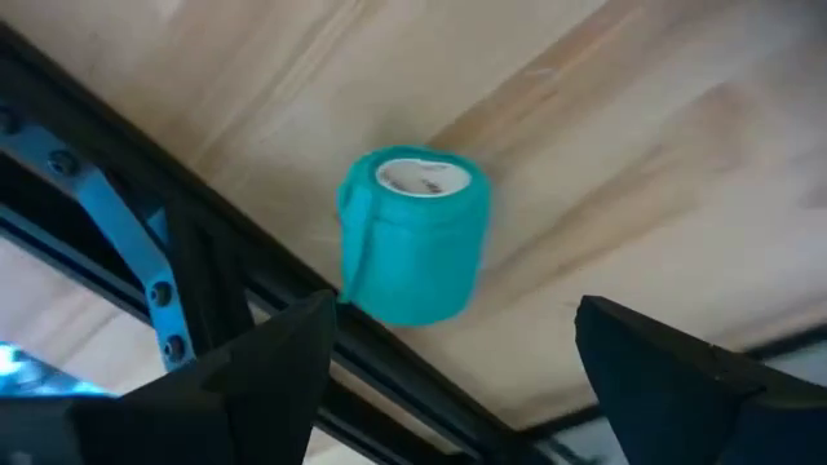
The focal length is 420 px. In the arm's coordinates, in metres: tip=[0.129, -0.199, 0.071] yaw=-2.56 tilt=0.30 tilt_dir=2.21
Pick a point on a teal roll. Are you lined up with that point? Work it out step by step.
Teal roll: at (415, 191)
Going straight down, the gripper lands at: (446, 231)
Offset right in the picture ≈ -0.009 m
Offset up in the picture ≈ 0.006 m
Picture right, in the arm's axes = (cos(yaw), sin(yaw)) = (cos(-2.56), sin(-2.56)) = (-0.836, -0.549)
Picture up, in the arm's axes = (-sin(yaw), cos(yaw)) = (0.549, -0.836)
Move = offset right * picture right + offset up * picture up = -0.009 * (-0.836, -0.549) + 0.006 * (0.549, -0.836) = (0.011, 0.000) m
New position = tip + move = (0.129, -0.199) + (0.011, 0.000) = (0.140, -0.199) m
Length of the move = sqrt(0.011^2 + 0.000^2) = 0.011 m
Lined up (within 0.02 m)? 0.011 < 0.02, so yes
